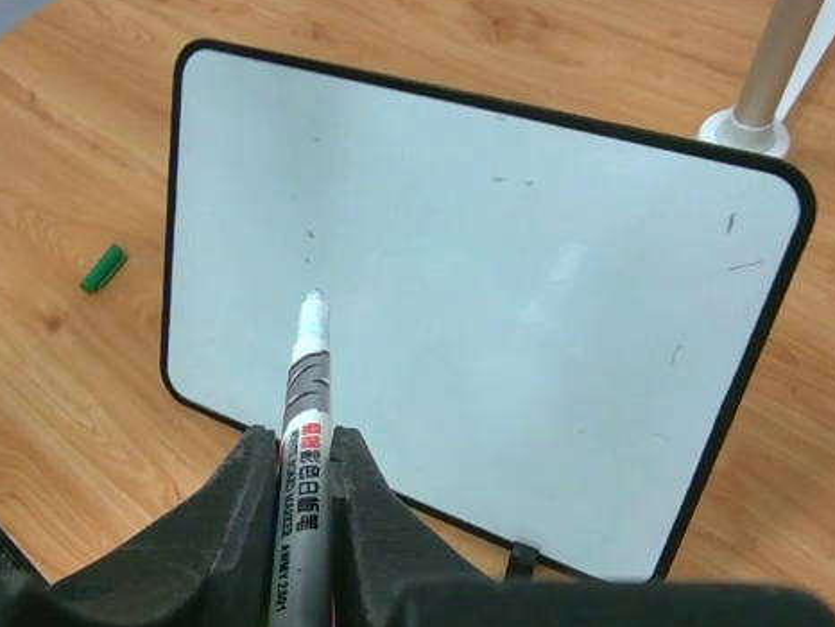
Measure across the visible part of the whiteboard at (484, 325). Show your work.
True size ≈ 29.2 cm
Edges: (166, 259), (743, 379)
Size in pixels = √((743 - 166)² + (379 - 259)²) = 589 px
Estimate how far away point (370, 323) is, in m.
0.383
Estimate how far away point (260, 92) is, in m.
0.371
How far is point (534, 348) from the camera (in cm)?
34.6
